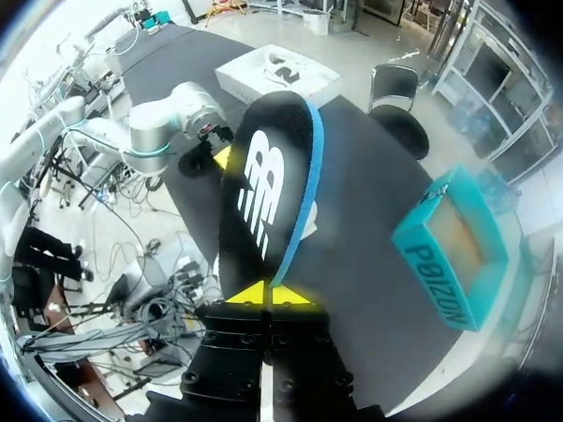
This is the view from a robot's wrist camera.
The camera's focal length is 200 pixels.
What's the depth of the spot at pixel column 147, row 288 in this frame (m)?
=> approx. 0.870 metres
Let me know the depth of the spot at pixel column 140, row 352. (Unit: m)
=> approx. 0.758 metres
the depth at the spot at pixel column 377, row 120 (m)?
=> approx. 0.852 metres
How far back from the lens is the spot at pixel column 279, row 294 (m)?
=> approx. 0.100 metres
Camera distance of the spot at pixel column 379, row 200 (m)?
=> approx. 0.517 metres
